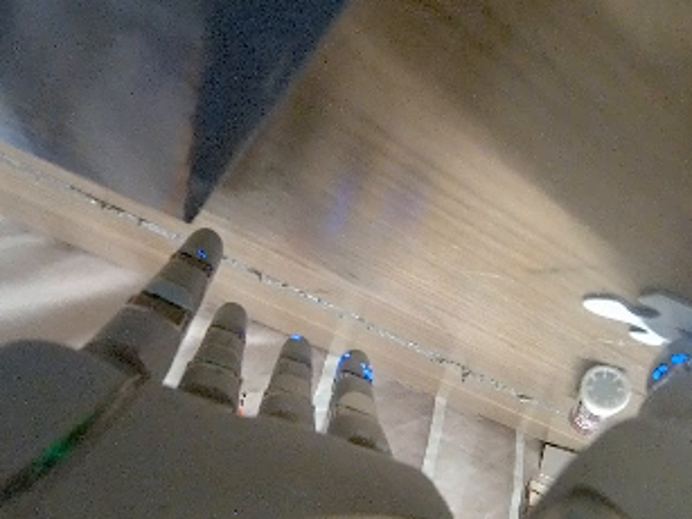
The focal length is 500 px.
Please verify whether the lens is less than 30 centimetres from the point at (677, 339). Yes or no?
Yes
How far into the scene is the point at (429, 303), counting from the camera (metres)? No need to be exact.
About 0.21 metres.
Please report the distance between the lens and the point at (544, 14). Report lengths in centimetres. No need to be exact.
Around 6 centimetres.
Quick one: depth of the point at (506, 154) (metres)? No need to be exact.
Maybe 0.09 metres.
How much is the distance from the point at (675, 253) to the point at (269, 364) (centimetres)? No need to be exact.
The distance is about 48 centimetres.
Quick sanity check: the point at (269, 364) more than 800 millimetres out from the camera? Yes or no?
No
